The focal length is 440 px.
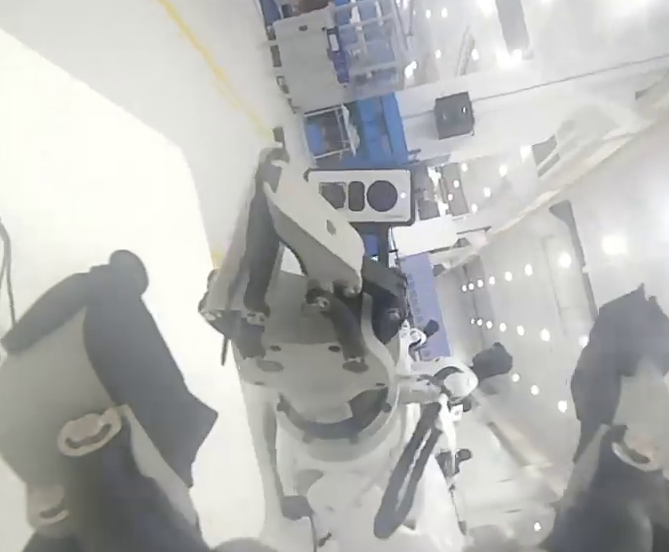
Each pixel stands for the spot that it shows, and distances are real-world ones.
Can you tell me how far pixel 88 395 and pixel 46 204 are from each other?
39.9cm

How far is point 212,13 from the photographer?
11.279 feet

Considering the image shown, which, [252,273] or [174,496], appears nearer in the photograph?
[174,496]

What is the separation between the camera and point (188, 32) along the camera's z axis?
2.870m

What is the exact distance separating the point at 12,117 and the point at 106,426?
0.431m

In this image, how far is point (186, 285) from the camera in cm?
63.7

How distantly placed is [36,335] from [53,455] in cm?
2.4

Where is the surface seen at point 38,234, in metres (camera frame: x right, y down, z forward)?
(-0.242, -0.034, 0.404)

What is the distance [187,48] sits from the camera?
283.5 centimetres

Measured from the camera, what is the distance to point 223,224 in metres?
2.741

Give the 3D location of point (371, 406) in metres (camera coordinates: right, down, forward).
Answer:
(0.021, 0.068, 0.229)

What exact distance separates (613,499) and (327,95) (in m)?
5.856

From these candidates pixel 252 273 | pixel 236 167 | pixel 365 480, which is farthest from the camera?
pixel 236 167

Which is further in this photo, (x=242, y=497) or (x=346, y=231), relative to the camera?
(x=242, y=497)

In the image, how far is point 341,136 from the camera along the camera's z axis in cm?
577.5

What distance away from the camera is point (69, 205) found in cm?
45.3

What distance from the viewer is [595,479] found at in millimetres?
73

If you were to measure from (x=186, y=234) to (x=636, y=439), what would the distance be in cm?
66.1

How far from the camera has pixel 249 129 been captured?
3.727 m

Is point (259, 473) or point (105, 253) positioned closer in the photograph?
point (105, 253)

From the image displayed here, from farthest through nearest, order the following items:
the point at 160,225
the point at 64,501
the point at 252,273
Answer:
the point at 160,225 → the point at 252,273 → the point at 64,501

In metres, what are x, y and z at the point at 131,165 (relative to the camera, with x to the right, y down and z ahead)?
(-0.241, -0.134, 0.579)

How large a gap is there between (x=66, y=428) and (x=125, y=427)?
10mm
